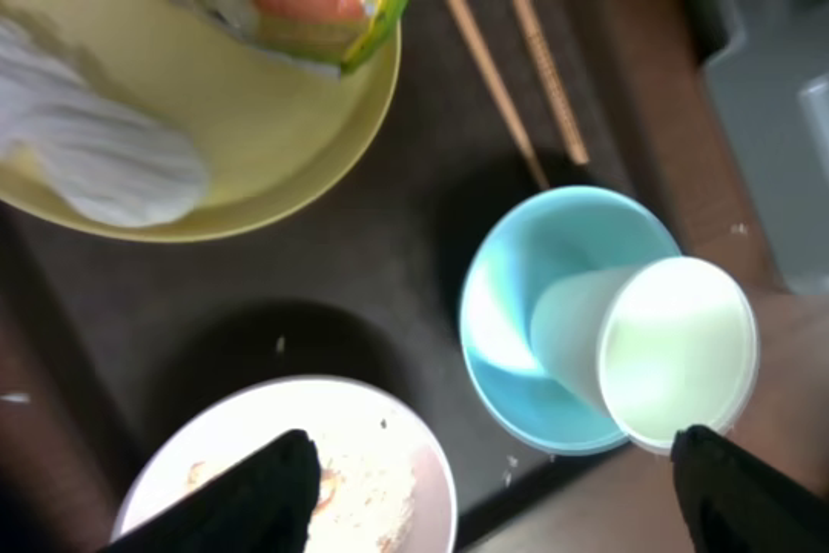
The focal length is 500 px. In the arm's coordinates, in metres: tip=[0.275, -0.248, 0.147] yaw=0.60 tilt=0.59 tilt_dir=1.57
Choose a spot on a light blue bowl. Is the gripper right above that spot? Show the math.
Light blue bowl: at (577, 229)
Going straight down, the gripper lands at: (377, 353)
Gap right in the picture ~ 0.098 m
Gap up in the picture ~ 0.062 m
Picture right, in the arm's axes = (cos(yaw), sin(yaw)) = (cos(0.60), sin(0.60)) = (0.825, 0.565)
Picture up, in the arm's axes = (-sin(yaw), cos(yaw)) = (-0.565, 0.825)
Move = gap right * picture right + gap up * picture up = 0.098 * (0.825, 0.565) + 0.062 * (-0.565, 0.825) = (0.046, 0.107) m
New position = tip + move = (0.275, -0.248) + (0.046, 0.107) = (0.321, -0.141) m
Distance to move = sqrt(0.046**2 + 0.107**2) = 0.116 m
Lined up (within 0.02 m)? 0.116 >= 0.02, so no
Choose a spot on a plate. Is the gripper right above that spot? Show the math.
Plate: at (281, 123)
Going straight down, the gripper lands at: (377, 353)
Gap right in the picture ~ -0.043 m
Gap up in the picture ~ 0.103 m
Picture right, in the arm's axes = (cos(yaw), sin(yaw)) = (cos(0.60), sin(0.60)) = (0.825, 0.565)
Picture up, in the arm's axes = (-sin(yaw), cos(yaw)) = (-0.565, 0.825)
Move = gap right * picture right + gap up * picture up = -0.043 * (0.825, 0.565) + 0.103 * (-0.565, 0.825) = (-0.094, 0.061) m
New position = tip + move = (0.275, -0.248) + (-0.094, 0.061) = (0.181, -0.187) m
Distance to move = sqrt((-0.094)**2 + 0.061**2) = 0.112 m
Lined up (within 0.02 m)? 0.112 >= 0.02, so no
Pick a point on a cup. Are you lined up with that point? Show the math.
Cup: at (680, 321)
Going straight down, the gripper lands at: (377, 353)
Gap right in the picture ~ 0.122 m
Gap up in the picture ~ 0.017 m
Picture right, in the arm's axes = (cos(yaw), sin(yaw)) = (cos(0.60), sin(0.60)) = (0.825, 0.565)
Picture up, in the arm's axes = (-sin(yaw), cos(yaw)) = (-0.565, 0.825)
Move = gap right * picture right + gap up * picture up = 0.122 * (0.825, 0.565) + 0.017 * (-0.565, 0.825) = (0.091, 0.083) m
New position = tip + move = (0.275, -0.248) + (0.091, 0.083) = (0.366, -0.165) m
Distance to move = sqrt(0.091**2 + 0.083**2) = 0.123 m
Lined up (within 0.02 m)? 0.123 >= 0.02, so no
